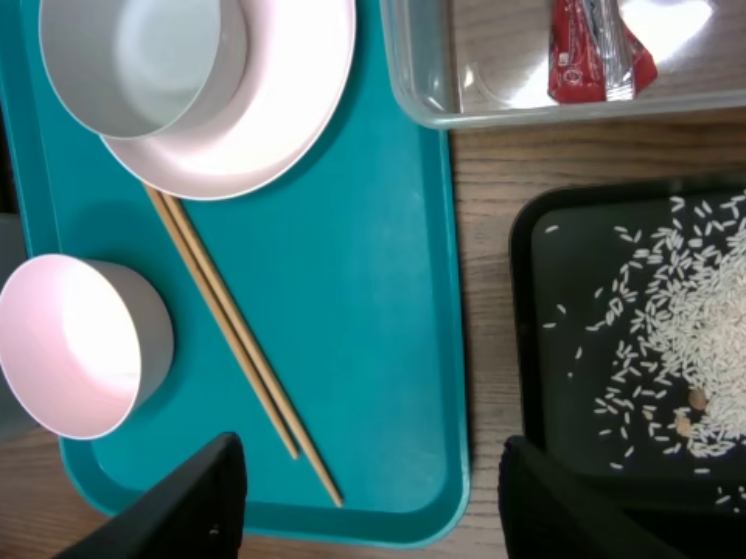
(1) Is the teal tray seen at (331,246) within a radius of 10 inches around the gripper fingertips? True or false?
Solution: True.
(2) How far am I from the black tray seen at (569,258), measured at the fingertips, in inches?
Solution: 8.1
(3) Distance from the end of the fingers to the white plate seen at (213,162), please. Report lengths in inches.
Solution: 10.3
